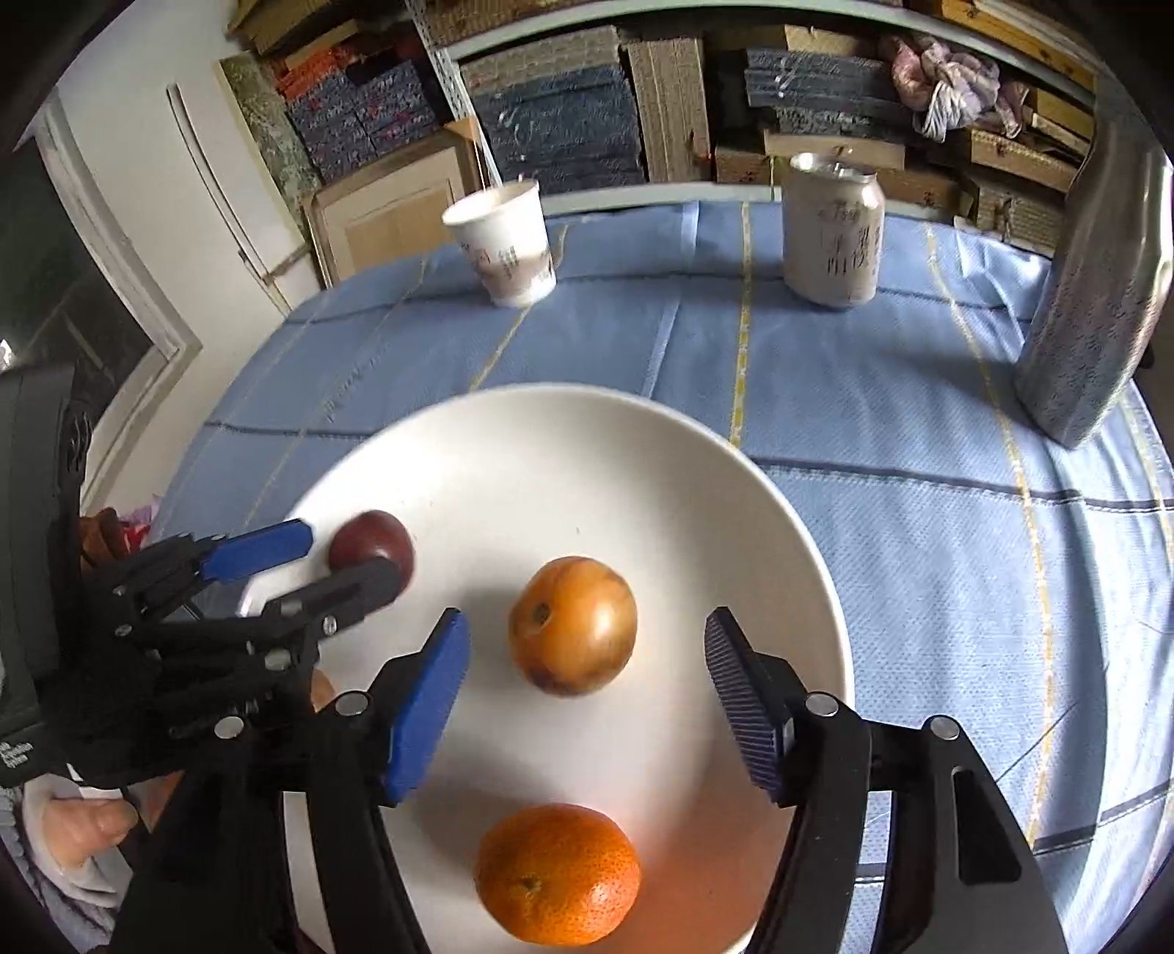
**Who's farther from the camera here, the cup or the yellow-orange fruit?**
the cup

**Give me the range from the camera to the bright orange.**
approximately 0.083 meters

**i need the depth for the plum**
approximately 0.164 meters

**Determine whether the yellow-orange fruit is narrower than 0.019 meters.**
no

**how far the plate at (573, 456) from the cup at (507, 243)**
approximately 0.181 meters

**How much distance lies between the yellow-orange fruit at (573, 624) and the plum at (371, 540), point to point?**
approximately 0.093 meters

